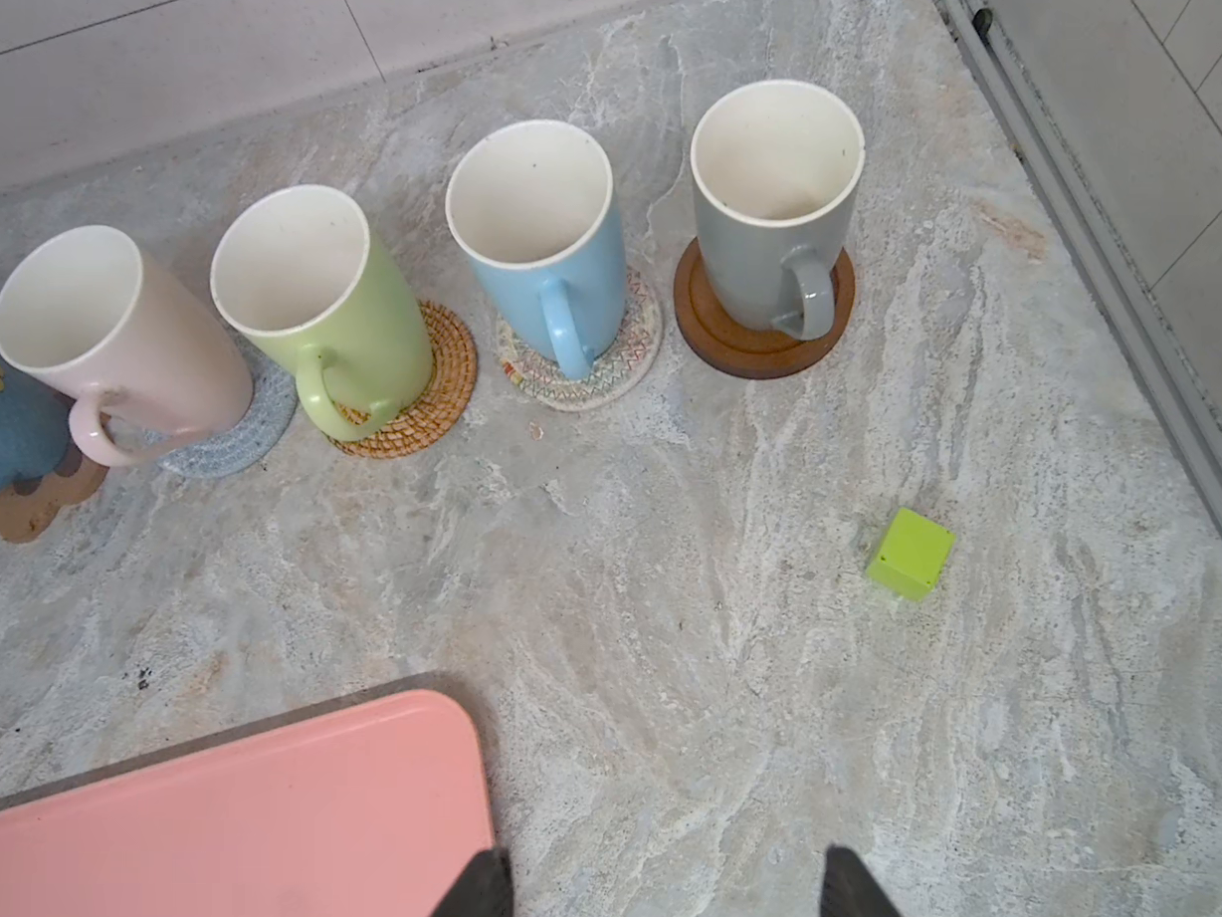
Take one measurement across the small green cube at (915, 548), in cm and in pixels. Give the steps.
Actual span ≈ 3.8 cm
Endpoints: (892, 591), (930, 521)
Span in pixels = √((930 - 892)² + (591 - 521)²) = 80 px
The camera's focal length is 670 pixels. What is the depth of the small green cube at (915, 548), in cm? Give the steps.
Depth = focal length × actual span / span in pixels = 670 × 3.8 / 80 = 31.8 cm
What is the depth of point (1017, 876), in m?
0.309
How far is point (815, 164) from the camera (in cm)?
34.9
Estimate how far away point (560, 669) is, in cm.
36.2
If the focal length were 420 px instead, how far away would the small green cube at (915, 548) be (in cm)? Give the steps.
Depth = focal length × actual span / span in pixels = 420 × 3.8 / 80 = 19.9 cm
